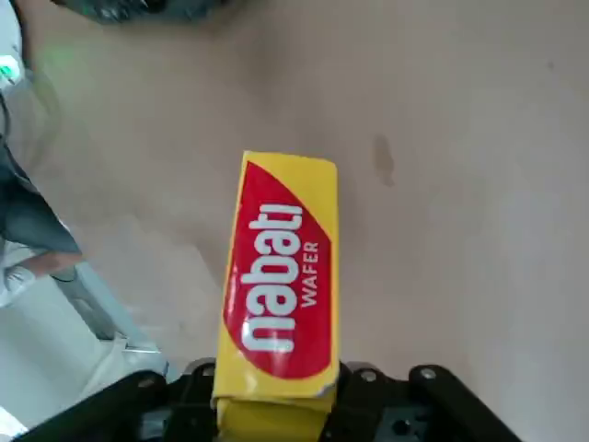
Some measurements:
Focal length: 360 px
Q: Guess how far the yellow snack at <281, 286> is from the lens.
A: 3.6 in
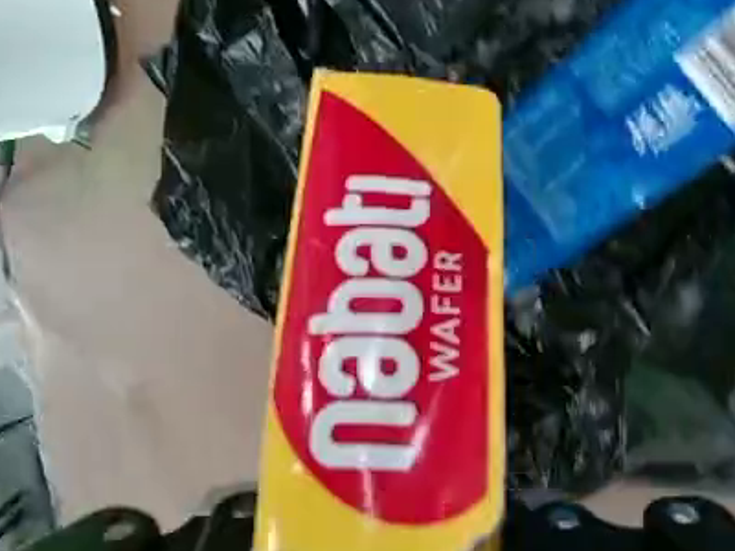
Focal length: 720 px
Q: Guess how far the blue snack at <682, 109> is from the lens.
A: 7.9 in
